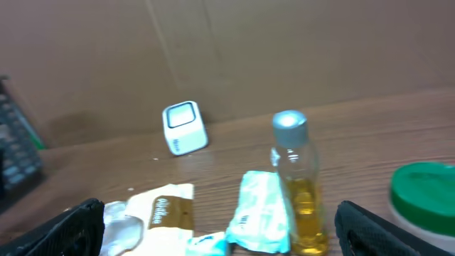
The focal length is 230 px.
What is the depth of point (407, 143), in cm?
37.3
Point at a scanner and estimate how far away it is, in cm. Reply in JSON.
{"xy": [184, 128], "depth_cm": 53.3}
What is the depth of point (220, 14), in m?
0.539
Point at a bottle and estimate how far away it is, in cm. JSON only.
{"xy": [295, 185], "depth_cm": 21.6}
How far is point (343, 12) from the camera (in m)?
0.480
